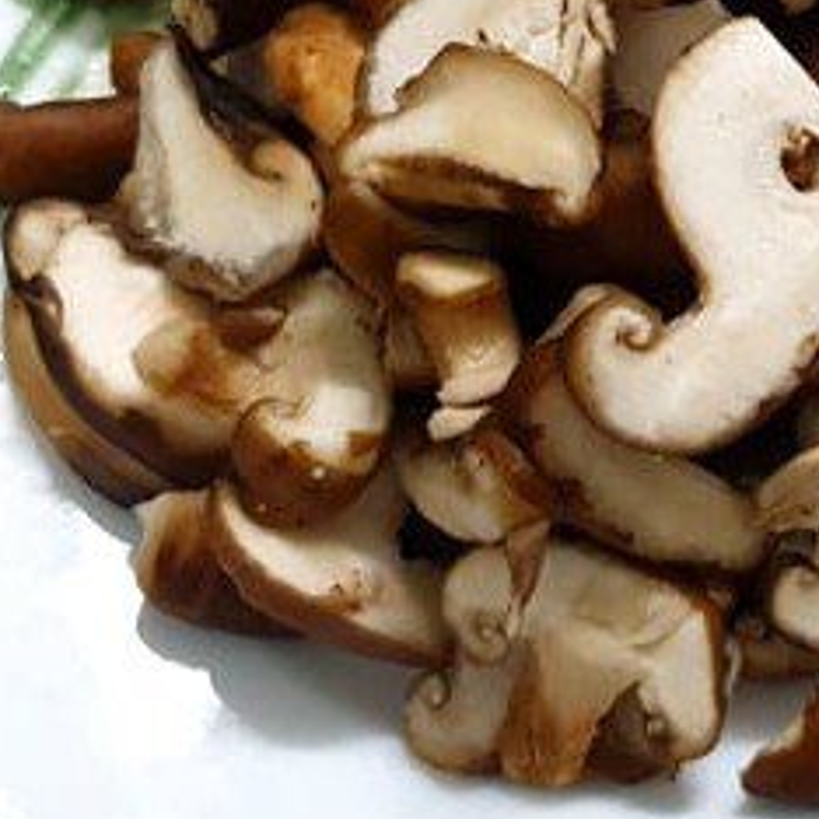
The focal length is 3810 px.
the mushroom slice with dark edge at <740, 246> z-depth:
45.9cm
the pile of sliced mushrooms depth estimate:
46.0cm
